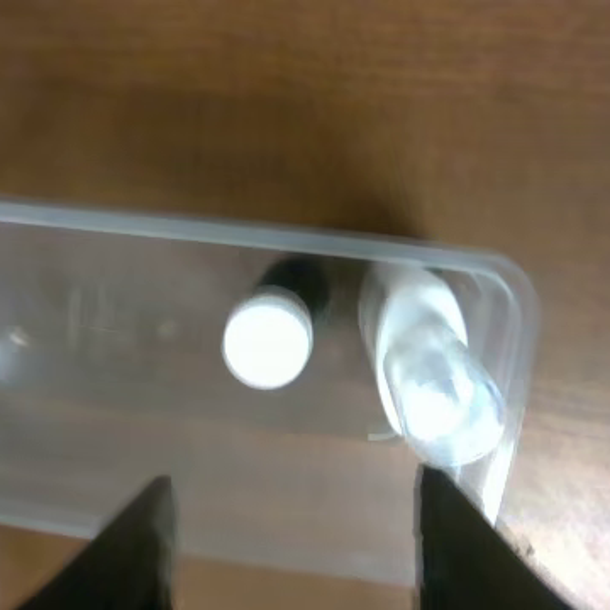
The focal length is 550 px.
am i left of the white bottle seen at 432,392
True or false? True
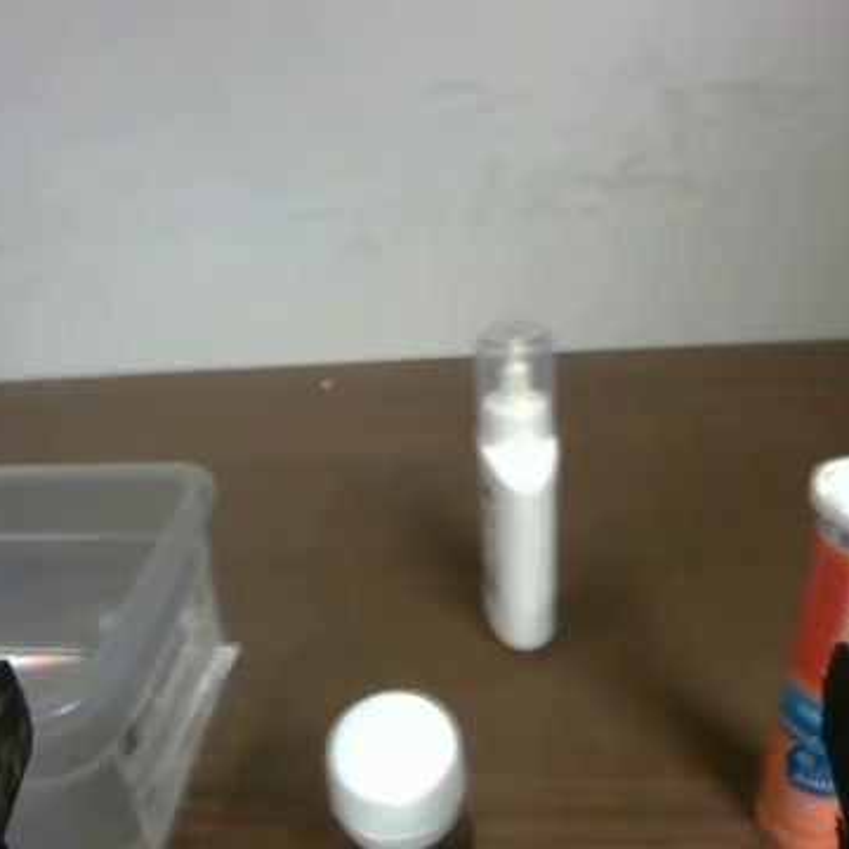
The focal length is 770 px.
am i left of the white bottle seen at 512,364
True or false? True
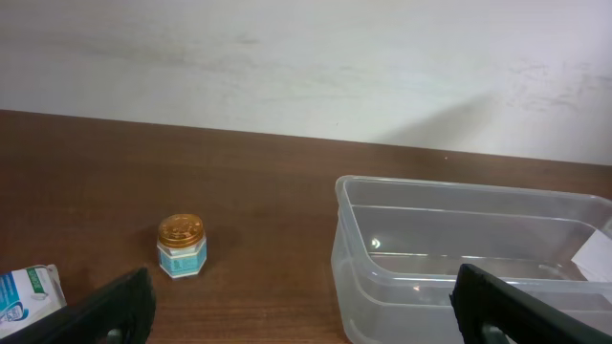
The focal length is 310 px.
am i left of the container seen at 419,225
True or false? True
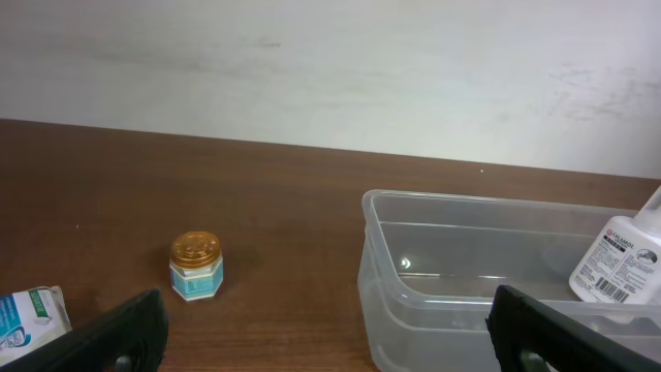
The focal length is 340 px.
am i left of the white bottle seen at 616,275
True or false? True
